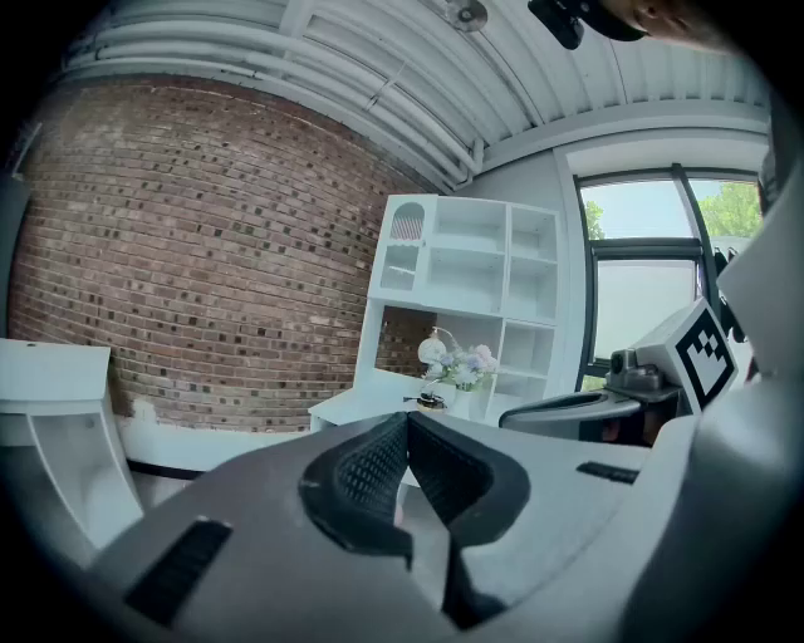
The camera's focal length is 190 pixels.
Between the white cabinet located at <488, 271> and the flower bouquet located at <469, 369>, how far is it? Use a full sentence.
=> The distance from the flower bouquet located at <469, 369> to the white cabinet located at <488, 271> is 791 mm.
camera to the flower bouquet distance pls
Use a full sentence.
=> From the viewpoint of this photo, the flower bouquet is 569 mm away.
